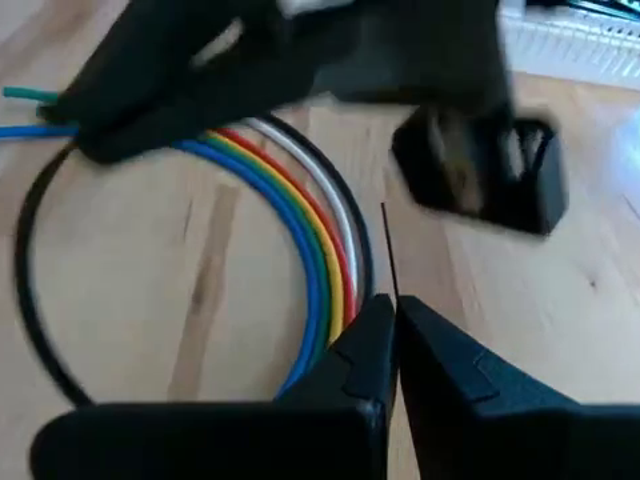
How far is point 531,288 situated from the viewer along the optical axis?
0.208 meters

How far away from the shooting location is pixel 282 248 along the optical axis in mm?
198

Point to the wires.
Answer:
[320,226]

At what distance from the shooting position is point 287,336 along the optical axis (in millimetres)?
170

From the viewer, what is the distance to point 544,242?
9.17 inches

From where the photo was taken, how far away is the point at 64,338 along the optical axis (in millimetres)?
156

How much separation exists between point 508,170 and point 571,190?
0.596ft

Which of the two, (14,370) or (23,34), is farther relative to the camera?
(23,34)

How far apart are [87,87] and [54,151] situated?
6.73 inches

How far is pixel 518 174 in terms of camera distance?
12.4 centimetres

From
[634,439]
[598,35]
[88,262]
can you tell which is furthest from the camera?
[598,35]

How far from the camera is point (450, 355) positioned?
0.070 m

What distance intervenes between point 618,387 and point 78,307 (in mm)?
223

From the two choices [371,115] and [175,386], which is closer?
[175,386]

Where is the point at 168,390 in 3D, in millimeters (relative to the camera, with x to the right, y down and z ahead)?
(-51, 51, 150)

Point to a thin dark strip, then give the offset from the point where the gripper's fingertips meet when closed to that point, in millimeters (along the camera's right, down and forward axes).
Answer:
(392,262), offset (15, -8, 97)

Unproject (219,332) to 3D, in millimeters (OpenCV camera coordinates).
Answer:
(-37, 35, 167)

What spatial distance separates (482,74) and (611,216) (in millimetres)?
231

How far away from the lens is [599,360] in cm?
18.6
